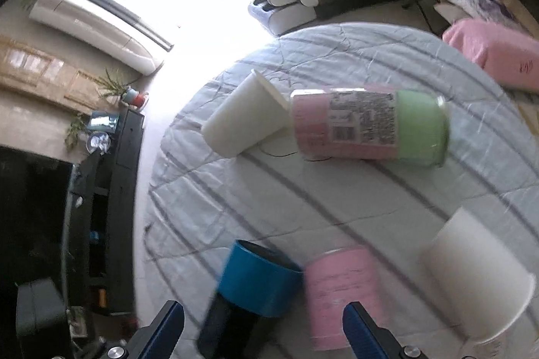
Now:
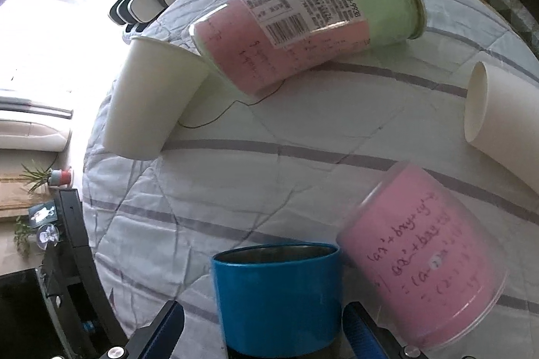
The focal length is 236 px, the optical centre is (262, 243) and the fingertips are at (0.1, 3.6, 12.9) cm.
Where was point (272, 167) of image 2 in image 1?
[297, 206]
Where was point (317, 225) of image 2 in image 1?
[303, 254]
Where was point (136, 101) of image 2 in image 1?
[235, 121]
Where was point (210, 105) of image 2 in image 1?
[281, 144]
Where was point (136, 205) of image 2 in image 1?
[201, 178]
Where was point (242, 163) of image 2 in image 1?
[281, 194]
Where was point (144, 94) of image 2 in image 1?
[242, 119]
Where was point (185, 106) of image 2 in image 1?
[265, 137]
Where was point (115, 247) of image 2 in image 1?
[171, 196]
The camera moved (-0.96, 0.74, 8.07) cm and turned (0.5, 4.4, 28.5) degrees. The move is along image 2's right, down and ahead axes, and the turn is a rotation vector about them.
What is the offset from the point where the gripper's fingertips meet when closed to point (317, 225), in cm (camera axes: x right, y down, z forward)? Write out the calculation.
In image 1: (303, 254)
Lens distortion: small
With the camera's turn undone = (303, 254) rotated by (-0.5, -4.4, -28.5) degrees = (286, 240)
Parallax in x = 286 − 317 = -31 px
Pixels from centre = 286 − 262 = 24 px
Depth = (focal length × move right − pixels from centre × move ahead) / parallax = (236 × (-0.96) − 24 × 8.07) / (-31) = (-226.56 − 193.68) / (-31) = -420.24 / (-31) = 13.6 cm
Right of the camera = (x − centre x) × depth / focal length = (317 − 262) × 13.6 / 236 = 3.2 cm
Down from the camera = (y − centre y) × depth / focal length = (225 − 243) × 13.6 / 236 = -1.0 cm
From the fingertips = (right, down, depth) − fingertips = (3.2, -1.0, 13.6) − (0.1, 3.6, 12.9) = (3.1, -4.6, 0.7) cm
Between the fingers? no
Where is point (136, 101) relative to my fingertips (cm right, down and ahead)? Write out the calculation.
In image 1: (235, 121)
Lens distortion: too large to triangulate
Depth ≈ 11.7 cm
Right of the camera ≈ -8.2 cm
Down from the camera ≈ -9.2 cm
From the fingertips = (right, down, depth) − fingertips = (-8.2, -9.2, 11.7) − (0.1, 3.6, 12.9) = (-8.3, -12.8, -1.2) cm
Between the fingers? no
